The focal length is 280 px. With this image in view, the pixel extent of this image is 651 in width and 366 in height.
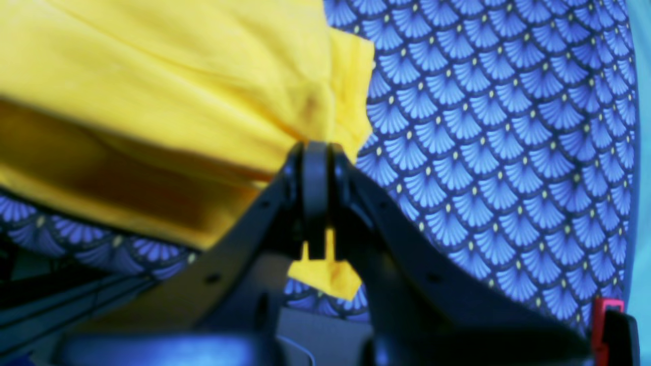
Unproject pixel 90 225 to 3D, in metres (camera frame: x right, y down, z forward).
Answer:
(-0.126, 0.023, 0.147)

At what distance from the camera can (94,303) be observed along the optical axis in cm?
14.5

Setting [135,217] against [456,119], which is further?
[456,119]

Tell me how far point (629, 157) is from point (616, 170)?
22 millimetres

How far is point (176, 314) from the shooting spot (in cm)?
4.7

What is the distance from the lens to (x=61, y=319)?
0.141 metres

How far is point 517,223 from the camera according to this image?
0.205 metres

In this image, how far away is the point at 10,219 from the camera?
13.7 centimetres

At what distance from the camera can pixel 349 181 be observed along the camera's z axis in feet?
0.302

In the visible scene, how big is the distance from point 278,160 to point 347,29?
111mm

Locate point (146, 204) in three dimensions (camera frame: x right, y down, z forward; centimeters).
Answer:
(-9.8, 1.1, 15.2)

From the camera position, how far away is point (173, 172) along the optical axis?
15.1 cm

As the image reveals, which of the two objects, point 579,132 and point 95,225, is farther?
point 579,132

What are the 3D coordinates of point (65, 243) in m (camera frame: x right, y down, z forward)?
(-0.136, 0.031, 0.144)

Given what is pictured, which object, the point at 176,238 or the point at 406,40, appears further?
the point at 406,40

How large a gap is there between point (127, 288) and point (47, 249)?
4.4 centimetres

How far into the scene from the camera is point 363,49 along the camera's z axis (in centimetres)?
19.2

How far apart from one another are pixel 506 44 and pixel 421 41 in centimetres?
7.6

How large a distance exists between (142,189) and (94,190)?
0.074ft

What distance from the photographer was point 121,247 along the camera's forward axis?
149 millimetres

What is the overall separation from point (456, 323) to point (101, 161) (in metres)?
0.179
